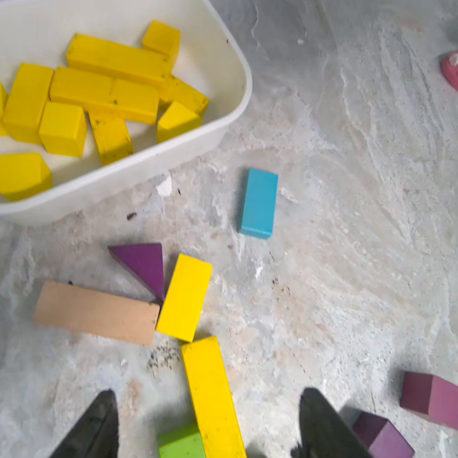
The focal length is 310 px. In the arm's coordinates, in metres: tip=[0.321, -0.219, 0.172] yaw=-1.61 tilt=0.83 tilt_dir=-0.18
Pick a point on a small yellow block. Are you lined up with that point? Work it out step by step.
Small yellow block: pixel (203, 360)
Going straight down, the gripper lands at: (177, 366)
Error right in the picture ≈ 0.018 m
Error up in the picture ≈ 0.005 m
Picture right, in the arm's axes = (cos(yaw), sin(yaw)) = (cos(-1.61), sin(-1.61)) = (-0.039, -0.999)
Picture up, in the arm's axes = (-sin(yaw), cos(yaw)) = (0.999, -0.039)
Move = error right * picture right + error up * picture up = 0.018 * (-0.039, -0.999) + 0.005 * (0.999, -0.039) = (0.004, -0.018) m
New position = tip + move = (0.321, -0.219) + (0.004, -0.018) = (0.325, -0.237) m
Length of the move = sqrt(0.004^2 + (-0.018)^2) = 0.018 m
Lined up (within 0.02 m)? 0.018 < 0.02, so yes
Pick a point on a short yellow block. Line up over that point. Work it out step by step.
Short yellow block: pixel (23, 110)
Going straight down, the gripper lands at: (177, 366)
Error right in the picture ≈ -0.135 m
Error up in the picture ≈ 0.185 m
Picture right, in the arm's axes = (cos(yaw), sin(yaw)) = (cos(-1.61), sin(-1.61)) = (-0.039, -0.999)
Picture up, in the arm's axes = (-sin(yaw), cos(yaw)) = (0.999, -0.039)
Move = error right * picture right + error up * picture up = -0.135 * (-0.039, -0.999) + 0.185 * (0.999, -0.039) = (0.190, 0.128) m
New position = tip + move = (0.321, -0.219) + (0.190, 0.128) = (0.511, -0.091) m
Length of the move = sqrt(0.190^2 + 0.128^2) = 0.229 m
Lined up before moving (within 0.02 m)? 0.229 >= 0.02, so no
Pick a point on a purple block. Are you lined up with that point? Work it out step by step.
Purple block: pixel (386, 443)
Going straight down, the gripper lands at: (177, 366)
Error right in the picture ≈ 0.152 m
Error up in the picture ≈ -0.049 m
Picture right, in the arm's axes = (cos(yaw), sin(yaw)) = (cos(-1.61), sin(-1.61)) = (-0.039, -0.999)
Picture up, in the arm's axes = (-sin(yaw), cos(yaw)) = (0.999, -0.039)
Move = error right * picture right + error up * picture up = 0.152 * (-0.039, -0.999) + (-0.049) * (0.999, -0.039) = (-0.055, -0.150) m
New position = tip + move = (0.321, -0.219) + (-0.055, -0.150) = (0.266, -0.369) m
Length of the move = sqrt((-0.055)^2 + (-0.150)^2) = 0.160 m
Lined up (within 0.02 m)? 0.160 >= 0.02, so no
